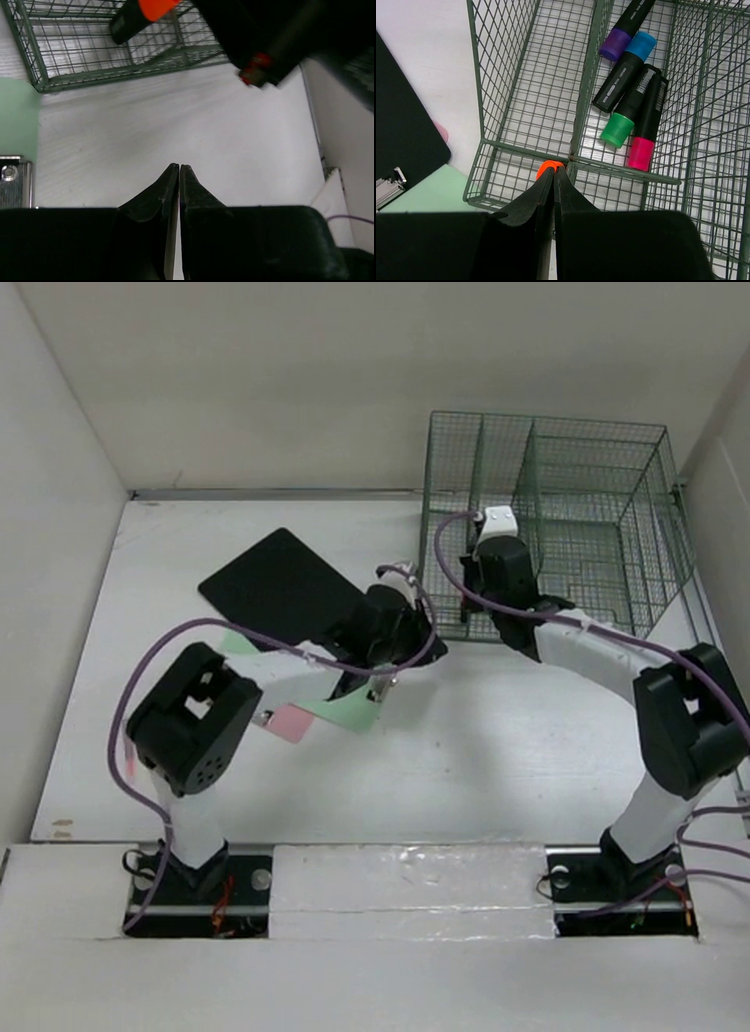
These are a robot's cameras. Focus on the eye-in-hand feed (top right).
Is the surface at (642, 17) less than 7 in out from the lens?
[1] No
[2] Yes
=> 1
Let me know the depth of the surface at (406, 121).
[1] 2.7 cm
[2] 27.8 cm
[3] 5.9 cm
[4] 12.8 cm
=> 2
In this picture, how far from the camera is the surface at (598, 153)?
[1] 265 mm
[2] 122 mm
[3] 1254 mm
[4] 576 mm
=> 1
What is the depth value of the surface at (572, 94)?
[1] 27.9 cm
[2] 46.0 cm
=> 1
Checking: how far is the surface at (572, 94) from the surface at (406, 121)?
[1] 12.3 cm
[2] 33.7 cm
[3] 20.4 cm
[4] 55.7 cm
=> 3
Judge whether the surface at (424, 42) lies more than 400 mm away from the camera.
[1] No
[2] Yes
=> 1
